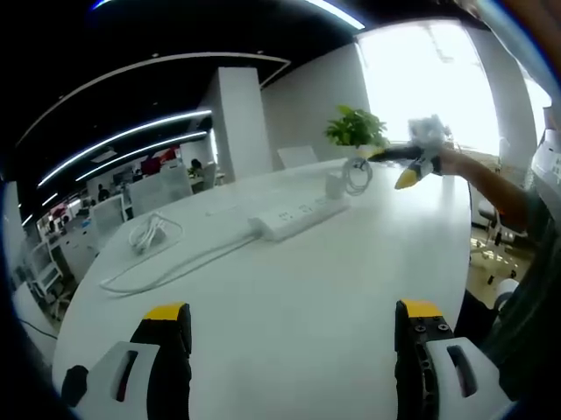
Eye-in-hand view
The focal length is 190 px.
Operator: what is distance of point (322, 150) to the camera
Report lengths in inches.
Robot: Roughly 108.8 inches from the viewpoint.
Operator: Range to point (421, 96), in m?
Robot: Looks like 1.364 meters.
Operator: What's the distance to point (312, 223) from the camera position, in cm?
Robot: That's 32.8 centimeters.
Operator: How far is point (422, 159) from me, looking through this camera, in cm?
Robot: Close to 30.0 centimeters.
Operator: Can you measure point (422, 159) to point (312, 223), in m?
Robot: I'd say 0.275 meters.
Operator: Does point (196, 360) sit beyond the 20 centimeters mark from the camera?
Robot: No
